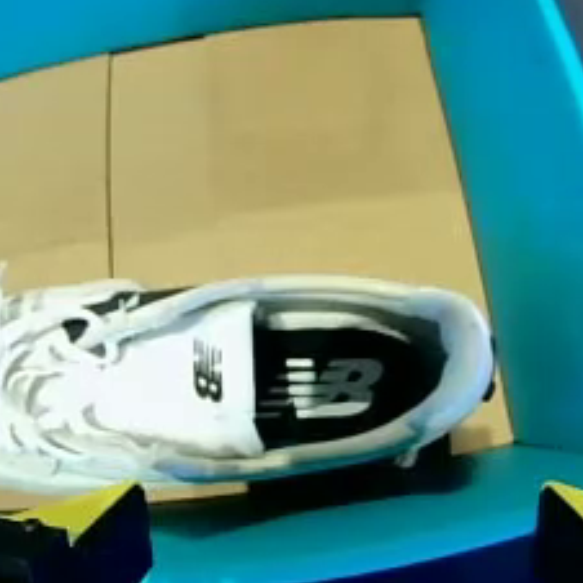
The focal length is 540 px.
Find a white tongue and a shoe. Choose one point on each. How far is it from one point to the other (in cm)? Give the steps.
White tongue: at (179, 388), depth ≈ 18.0 cm
Shoe: at (246, 380), depth ≈ 17.6 cm
Difference across the image ≈ 2.5 cm
Depth difference = 18.0 - 17.6 = 0.4 cm
Total distance = √(difference across the image² + depth difference²) = √(2.5² + 0.4²) = 2.5 cm
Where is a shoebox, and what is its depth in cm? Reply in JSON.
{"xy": [251, 19], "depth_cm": 31.6}
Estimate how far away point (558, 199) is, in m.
0.210
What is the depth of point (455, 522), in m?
0.157
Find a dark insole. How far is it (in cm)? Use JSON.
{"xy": [326, 383], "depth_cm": 24.4}
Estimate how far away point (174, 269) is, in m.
0.292
